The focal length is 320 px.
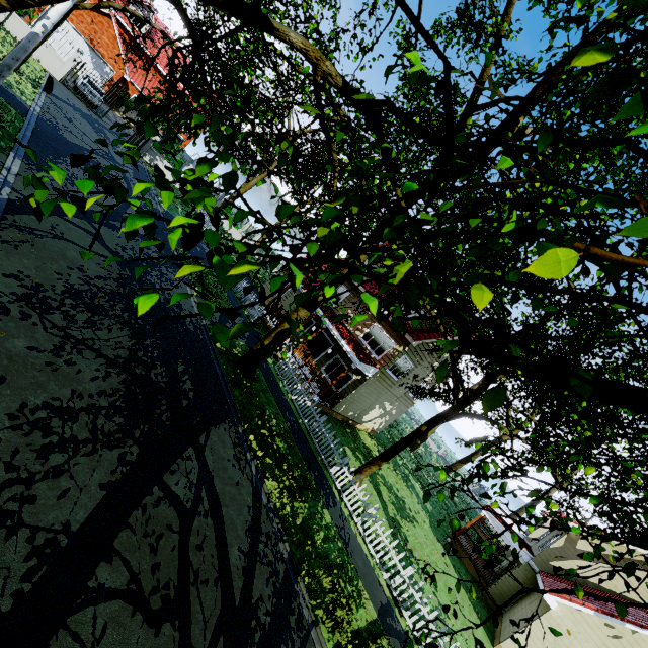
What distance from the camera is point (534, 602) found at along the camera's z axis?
15.8 meters

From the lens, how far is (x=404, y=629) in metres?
9.59

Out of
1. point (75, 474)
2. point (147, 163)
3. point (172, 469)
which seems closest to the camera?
point (75, 474)

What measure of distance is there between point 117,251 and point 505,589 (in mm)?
25691

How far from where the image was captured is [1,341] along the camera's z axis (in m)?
5.71

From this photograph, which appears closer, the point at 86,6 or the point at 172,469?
the point at 172,469

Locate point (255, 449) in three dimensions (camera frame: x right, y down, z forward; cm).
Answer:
(-209, 383, 993)

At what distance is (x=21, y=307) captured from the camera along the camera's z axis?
6578mm

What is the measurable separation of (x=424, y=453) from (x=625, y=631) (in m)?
27.4

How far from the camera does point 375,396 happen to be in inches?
780

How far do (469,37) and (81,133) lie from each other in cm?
1985

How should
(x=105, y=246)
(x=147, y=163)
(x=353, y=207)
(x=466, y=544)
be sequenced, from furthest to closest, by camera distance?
(x=147, y=163)
(x=466, y=544)
(x=105, y=246)
(x=353, y=207)

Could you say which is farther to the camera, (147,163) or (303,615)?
(147,163)

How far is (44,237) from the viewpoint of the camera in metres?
8.77

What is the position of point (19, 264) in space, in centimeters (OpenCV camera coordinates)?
(-691, -134, 736)

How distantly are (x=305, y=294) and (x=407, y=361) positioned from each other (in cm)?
1751

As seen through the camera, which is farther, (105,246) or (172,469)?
(105,246)

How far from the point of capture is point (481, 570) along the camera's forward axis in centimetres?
2056

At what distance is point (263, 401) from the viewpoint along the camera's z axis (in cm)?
1279

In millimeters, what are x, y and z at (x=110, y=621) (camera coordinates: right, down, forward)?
(-2793, 3894, 4246)

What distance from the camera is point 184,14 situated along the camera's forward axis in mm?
5805

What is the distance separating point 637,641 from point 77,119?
36.6 meters

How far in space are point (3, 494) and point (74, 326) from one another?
410 centimetres
